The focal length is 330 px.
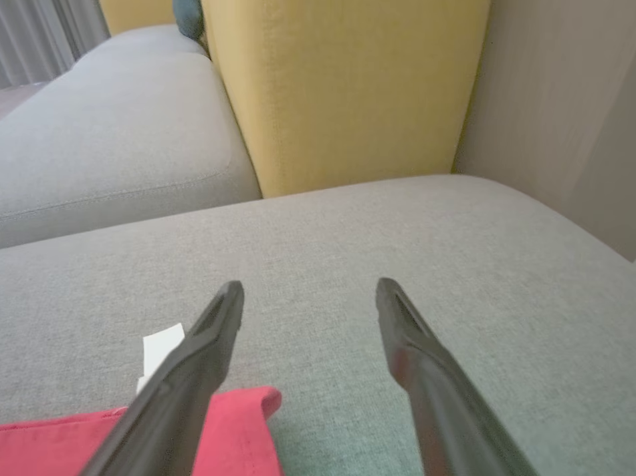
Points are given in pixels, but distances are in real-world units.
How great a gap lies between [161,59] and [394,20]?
1041 millimetres

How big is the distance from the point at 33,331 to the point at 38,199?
33.4 centimetres

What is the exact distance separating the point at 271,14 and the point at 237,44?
115mm

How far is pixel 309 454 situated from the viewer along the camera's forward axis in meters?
0.151

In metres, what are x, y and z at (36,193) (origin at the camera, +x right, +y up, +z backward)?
(-0.401, 0.064, -0.452)

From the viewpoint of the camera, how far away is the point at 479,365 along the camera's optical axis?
191 mm

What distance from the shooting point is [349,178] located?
494mm

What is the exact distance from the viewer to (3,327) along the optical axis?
21.2 cm

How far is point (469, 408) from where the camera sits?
2.55 inches

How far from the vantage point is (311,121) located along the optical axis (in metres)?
0.433

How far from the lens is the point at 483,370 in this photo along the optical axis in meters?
0.188

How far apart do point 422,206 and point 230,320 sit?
293 millimetres

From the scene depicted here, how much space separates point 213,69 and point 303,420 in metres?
1.239

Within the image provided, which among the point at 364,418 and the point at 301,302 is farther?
the point at 301,302

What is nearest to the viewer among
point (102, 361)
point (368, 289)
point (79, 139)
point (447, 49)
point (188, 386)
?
point (188, 386)

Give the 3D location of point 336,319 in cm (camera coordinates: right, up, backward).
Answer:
(1.2, -5.4, -21.6)

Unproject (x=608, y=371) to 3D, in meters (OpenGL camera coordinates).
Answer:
(0.171, -0.079, -0.189)

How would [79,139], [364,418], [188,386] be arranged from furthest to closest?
[79,139] → [364,418] → [188,386]

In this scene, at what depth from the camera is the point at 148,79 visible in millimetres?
899

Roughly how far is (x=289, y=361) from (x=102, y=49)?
6.104 feet

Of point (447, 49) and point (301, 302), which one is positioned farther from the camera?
point (447, 49)

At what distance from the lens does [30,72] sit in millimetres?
2781

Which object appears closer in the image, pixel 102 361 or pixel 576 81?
pixel 102 361
